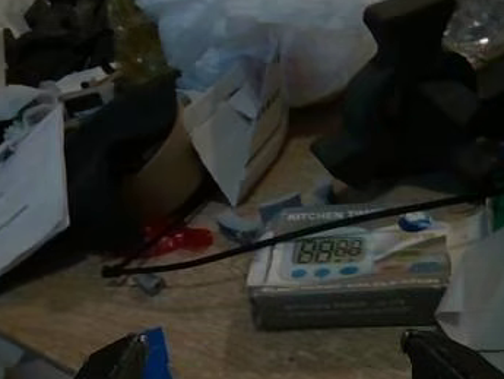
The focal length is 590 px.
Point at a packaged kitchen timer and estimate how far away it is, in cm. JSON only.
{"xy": [379, 272], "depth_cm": 22.9}
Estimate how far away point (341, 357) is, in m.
0.227
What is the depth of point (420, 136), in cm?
26.5
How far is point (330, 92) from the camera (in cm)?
35.6
